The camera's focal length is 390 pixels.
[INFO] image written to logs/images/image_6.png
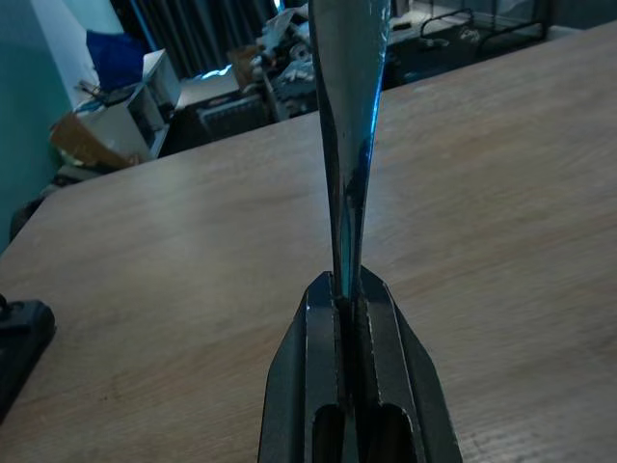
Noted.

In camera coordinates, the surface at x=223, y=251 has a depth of 13.2 inches.
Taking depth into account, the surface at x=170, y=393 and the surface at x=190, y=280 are 4.1 inches apart.
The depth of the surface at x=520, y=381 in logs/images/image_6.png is 7.2 inches.
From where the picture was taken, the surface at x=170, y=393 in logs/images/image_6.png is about 9.0 inches away.
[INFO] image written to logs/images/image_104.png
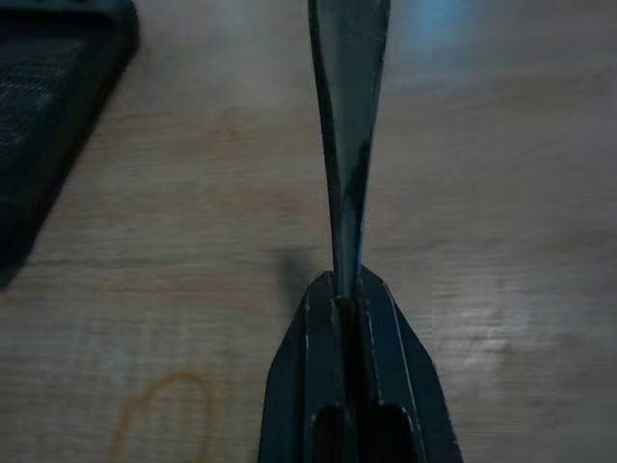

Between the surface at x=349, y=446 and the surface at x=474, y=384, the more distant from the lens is the surface at x=474, y=384.
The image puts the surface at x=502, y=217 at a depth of 5.3 inches.
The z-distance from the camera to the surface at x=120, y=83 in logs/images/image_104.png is 8.2 inches.
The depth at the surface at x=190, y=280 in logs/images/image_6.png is 12.4 inches.
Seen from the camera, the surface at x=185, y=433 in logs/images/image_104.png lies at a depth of 4.3 inches.
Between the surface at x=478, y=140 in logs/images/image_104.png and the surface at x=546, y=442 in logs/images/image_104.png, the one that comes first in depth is the surface at x=546, y=442 in logs/images/image_104.png.
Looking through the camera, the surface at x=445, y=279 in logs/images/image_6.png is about 9.7 inches away.
